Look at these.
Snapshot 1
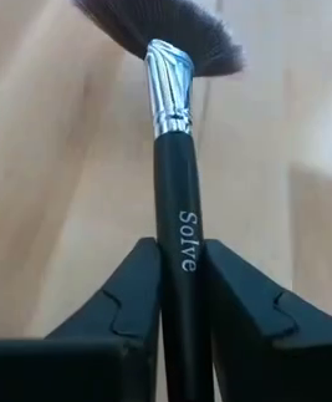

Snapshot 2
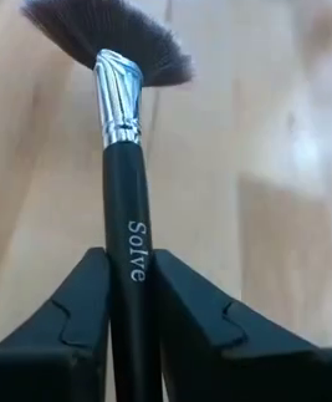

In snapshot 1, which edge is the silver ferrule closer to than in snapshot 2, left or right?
Right
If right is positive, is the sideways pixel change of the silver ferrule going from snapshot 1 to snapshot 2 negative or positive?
Negative
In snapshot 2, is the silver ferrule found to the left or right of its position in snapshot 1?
Left
